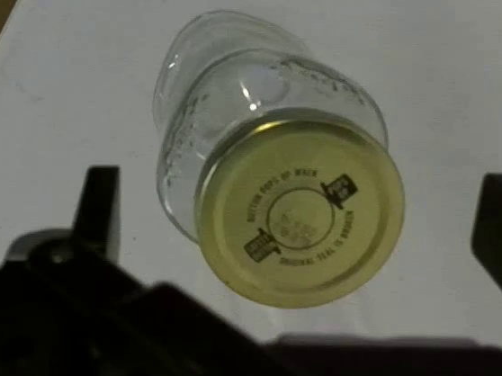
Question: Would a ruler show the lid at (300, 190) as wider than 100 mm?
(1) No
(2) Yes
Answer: 1

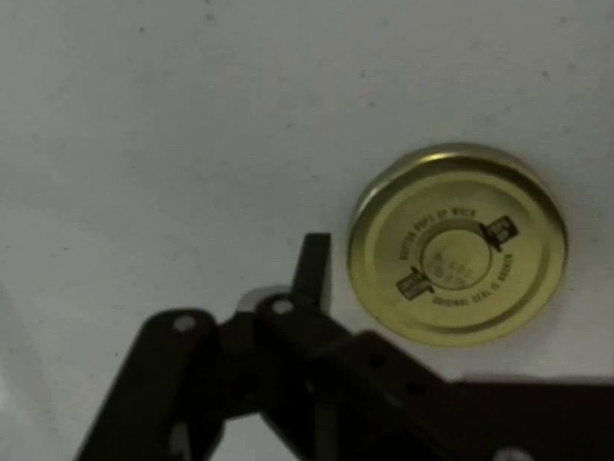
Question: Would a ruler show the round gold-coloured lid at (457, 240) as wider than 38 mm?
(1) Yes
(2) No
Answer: 1

